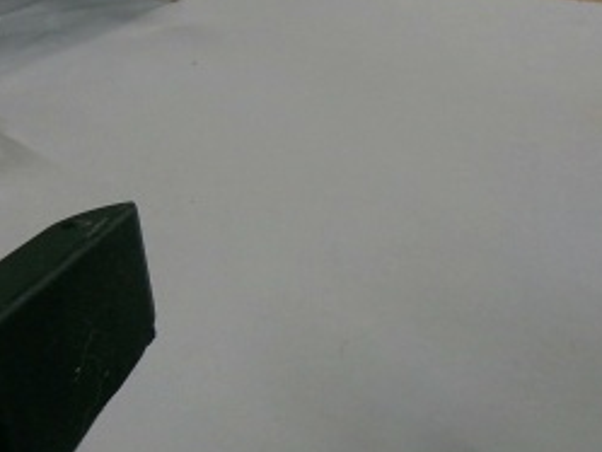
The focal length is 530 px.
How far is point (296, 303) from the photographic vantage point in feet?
0.593

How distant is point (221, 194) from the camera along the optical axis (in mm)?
235

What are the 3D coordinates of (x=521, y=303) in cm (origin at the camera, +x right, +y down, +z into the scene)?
(7.2, 2.5, 16.4)

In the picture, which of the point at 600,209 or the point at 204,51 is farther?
the point at 204,51

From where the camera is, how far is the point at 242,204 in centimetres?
22.8

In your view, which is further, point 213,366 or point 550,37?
point 550,37

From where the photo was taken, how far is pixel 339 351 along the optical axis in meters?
0.163

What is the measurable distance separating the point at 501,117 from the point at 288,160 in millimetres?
107

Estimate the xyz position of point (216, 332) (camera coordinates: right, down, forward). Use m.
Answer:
(-0.027, 0.035, 0.177)

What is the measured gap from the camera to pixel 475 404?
0.463 ft

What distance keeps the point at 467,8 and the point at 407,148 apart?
0.617 feet

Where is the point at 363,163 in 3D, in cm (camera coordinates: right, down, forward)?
(2.9, -2.9, 23.8)

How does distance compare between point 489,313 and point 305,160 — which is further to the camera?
point 305,160

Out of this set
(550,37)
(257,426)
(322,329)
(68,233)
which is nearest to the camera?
(68,233)

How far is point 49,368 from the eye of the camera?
69 mm

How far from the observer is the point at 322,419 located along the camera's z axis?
0.147m

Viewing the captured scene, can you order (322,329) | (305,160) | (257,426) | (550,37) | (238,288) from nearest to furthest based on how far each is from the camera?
1. (257,426)
2. (322,329)
3. (238,288)
4. (305,160)
5. (550,37)

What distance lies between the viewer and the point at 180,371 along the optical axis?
6.61 inches

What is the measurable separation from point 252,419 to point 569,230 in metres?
0.130

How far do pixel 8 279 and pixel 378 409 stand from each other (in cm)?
10.5

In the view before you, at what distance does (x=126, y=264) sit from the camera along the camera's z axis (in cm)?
8.6

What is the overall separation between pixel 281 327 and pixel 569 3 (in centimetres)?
32.9

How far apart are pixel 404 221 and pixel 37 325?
0.155 meters
